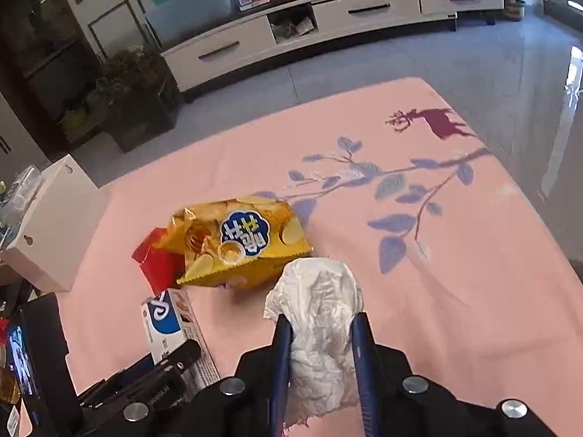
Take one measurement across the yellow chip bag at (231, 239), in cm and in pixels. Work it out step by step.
Real size ≈ 7.6 cm
Edges: (225, 201), (239, 287)
Apparent size = √((239 − 225)² + (287 − 201)²) = 87 px
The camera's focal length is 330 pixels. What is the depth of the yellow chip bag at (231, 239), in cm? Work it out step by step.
Depth = focal length × real size ÷ apparent size = 330 × 7.6 ÷ 87 = 28.8 cm
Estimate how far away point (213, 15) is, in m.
1.388
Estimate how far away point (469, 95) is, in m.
1.131
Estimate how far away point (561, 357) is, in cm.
19.9
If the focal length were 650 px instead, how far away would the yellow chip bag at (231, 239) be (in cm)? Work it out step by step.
Depth = focal length × real size ÷ apparent size = 650 × 7.6 ÷ 87 = 56.8 cm
